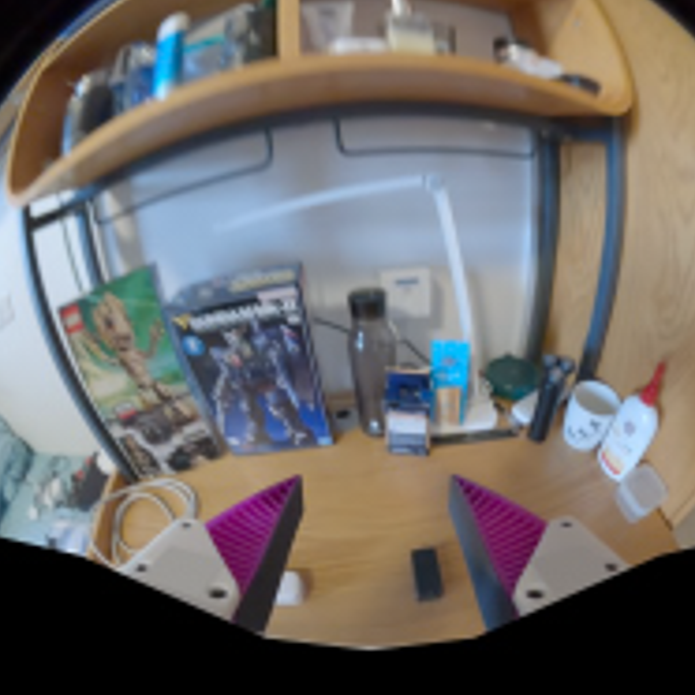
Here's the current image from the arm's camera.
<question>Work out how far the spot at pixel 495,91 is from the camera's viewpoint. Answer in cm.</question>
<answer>25.5 centimetres</answer>
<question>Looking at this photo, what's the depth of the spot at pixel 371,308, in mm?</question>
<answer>450 millimetres</answer>
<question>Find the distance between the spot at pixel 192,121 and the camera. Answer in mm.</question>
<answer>265 millimetres</answer>
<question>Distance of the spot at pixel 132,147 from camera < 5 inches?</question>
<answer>no</answer>
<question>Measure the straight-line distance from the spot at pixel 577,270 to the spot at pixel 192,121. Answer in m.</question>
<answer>0.644 metres</answer>
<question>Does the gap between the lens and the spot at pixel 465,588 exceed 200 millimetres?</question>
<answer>yes</answer>
